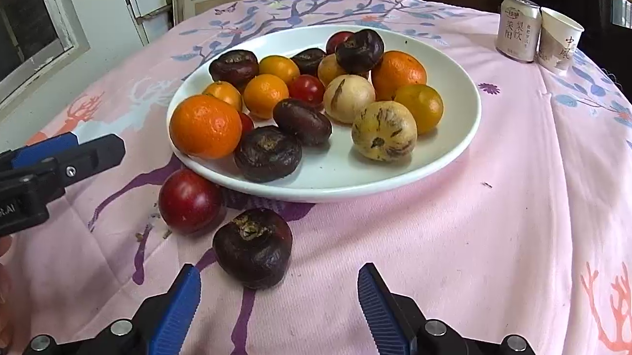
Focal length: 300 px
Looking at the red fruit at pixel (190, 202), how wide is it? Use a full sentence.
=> Width-wise, the red fruit at pixel (190, 202) comes in at 3.9 cm.
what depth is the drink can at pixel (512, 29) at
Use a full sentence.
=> The z-distance from the camera to the drink can at pixel (512, 29) is 26.9 cm.
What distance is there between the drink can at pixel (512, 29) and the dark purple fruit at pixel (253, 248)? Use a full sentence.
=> From the drink can at pixel (512, 29) to the dark purple fruit at pixel (253, 248) it is 43.1 cm.
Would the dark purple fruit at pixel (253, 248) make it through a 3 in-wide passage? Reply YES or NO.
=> YES.
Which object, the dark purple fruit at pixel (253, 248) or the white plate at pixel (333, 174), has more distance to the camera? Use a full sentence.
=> Between the dark purple fruit at pixel (253, 248) and the white plate at pixel (333, 174), the greater distance from the camera belongs to the white plate.
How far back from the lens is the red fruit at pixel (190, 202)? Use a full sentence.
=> Measured from the camera, the red fruit at pixel (190, 202) is 16.7 cm away.
